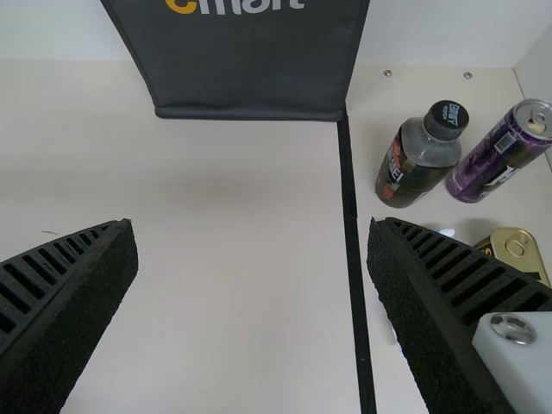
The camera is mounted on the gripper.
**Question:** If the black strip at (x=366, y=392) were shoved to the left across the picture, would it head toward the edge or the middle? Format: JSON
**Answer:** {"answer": "the middle"}

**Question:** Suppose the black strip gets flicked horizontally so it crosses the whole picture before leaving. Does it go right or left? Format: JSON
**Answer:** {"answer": "left"}

